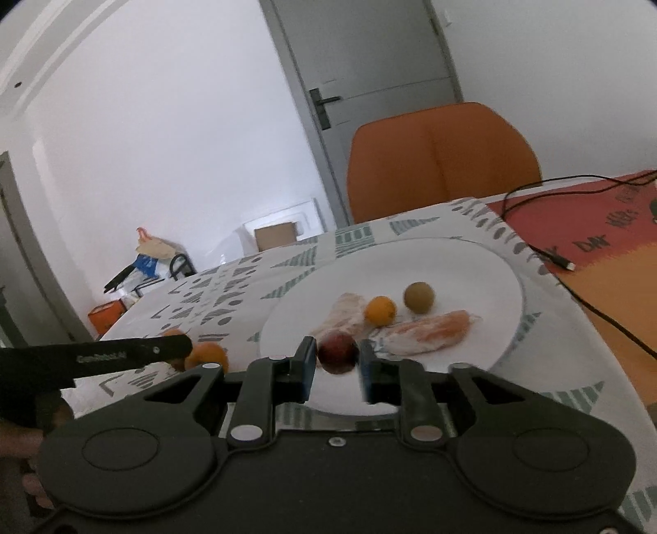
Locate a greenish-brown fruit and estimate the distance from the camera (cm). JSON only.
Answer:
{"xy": [419, 297], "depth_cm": 23.7}

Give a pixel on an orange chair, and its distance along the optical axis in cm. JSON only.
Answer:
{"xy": [444, 160], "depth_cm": 67.4}

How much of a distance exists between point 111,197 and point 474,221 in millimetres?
2205

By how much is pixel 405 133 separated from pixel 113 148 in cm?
189.1

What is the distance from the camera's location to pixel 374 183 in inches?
25.55

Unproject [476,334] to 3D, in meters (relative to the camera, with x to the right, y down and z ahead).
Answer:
(0.094, 0.043, 0.192)

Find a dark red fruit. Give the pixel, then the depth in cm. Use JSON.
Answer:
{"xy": [338, 358], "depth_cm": 11.7}

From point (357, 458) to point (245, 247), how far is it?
1.667 meters

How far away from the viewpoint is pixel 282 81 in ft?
4.471

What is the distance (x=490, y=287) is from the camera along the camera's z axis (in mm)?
212

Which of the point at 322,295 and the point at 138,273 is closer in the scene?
the point at 322,295

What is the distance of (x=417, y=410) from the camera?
6.5 cm

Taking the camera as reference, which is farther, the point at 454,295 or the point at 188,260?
the point at 188,260

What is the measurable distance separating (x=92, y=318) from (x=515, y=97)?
10.222 ft

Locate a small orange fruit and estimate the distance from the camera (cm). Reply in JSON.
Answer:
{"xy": [380, 311], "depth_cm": 24.1}

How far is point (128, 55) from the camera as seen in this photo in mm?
1215

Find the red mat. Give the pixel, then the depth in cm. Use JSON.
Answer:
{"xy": [596, 222], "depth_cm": 28.2}

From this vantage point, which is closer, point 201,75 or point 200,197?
point 201,75

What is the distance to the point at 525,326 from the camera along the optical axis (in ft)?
0.638

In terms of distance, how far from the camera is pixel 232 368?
0.263m

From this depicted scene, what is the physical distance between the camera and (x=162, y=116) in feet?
4.684

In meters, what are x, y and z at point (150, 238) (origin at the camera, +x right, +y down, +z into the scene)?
(-1.225, -0.216, 1.733)

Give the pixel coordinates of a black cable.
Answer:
(575, 296)
